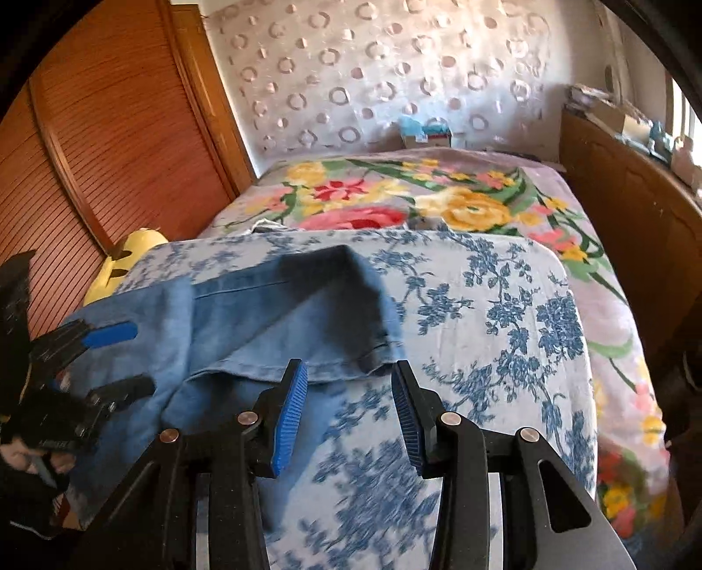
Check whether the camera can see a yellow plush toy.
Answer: Yes.
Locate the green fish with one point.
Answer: Not in the image.
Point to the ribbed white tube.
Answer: Not in this picture.
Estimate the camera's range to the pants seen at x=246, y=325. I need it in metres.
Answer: About 0.230 metres.
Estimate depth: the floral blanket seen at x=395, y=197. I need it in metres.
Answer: About 0.856 metres.
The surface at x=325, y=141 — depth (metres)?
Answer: About 1.757 metres.
